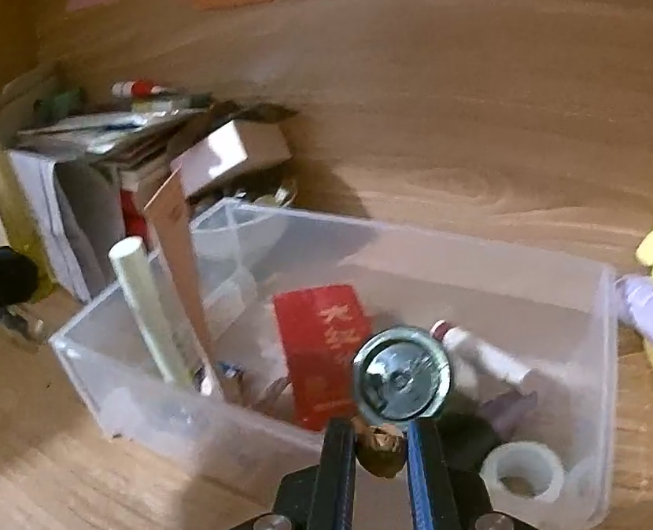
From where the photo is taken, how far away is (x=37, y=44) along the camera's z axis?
0.484 metres

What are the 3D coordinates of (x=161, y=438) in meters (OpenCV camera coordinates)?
(-0.088, 0.088, 0.234)

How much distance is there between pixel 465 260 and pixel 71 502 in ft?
0.885

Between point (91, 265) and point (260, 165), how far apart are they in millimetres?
163

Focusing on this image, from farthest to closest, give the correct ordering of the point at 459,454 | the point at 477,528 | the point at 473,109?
1. the point at 473,109
2. the point at 459,454
3. the point at 477,528

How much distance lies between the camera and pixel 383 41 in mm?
339

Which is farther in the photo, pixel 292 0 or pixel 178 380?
pixel 292 0

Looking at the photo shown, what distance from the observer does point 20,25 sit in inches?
18.02

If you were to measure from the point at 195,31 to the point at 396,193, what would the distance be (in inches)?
9.38

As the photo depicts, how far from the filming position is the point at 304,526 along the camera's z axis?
2.97 inches

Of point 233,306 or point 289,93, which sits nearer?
point 233,306

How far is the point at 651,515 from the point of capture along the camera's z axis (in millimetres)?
177

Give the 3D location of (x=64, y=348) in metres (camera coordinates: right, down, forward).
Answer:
(-0.135, 0.039, 0.221)

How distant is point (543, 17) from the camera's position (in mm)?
279

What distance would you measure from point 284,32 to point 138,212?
0.190 meters

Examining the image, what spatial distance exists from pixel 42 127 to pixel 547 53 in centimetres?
44.2

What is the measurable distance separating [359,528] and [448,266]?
159 mm

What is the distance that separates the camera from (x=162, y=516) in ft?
0.712

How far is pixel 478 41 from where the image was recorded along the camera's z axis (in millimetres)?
309

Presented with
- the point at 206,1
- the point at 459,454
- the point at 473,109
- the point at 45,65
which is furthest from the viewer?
the point at 45,65

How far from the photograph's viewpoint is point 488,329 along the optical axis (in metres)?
0.295

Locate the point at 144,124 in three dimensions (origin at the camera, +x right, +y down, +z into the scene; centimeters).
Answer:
(-14.0, -10.9, 34.4)
